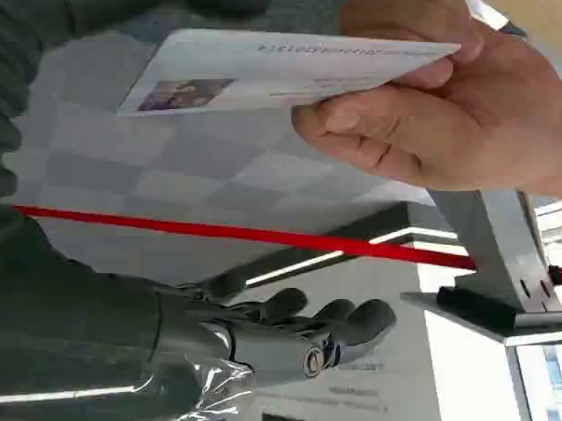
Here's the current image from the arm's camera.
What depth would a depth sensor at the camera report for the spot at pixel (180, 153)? Close to 2.21 metres.
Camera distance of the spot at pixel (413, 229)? It's 3.17 metres away.
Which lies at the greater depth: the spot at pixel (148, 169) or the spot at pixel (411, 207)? The spot at pixel (411, 207) is the farther one.
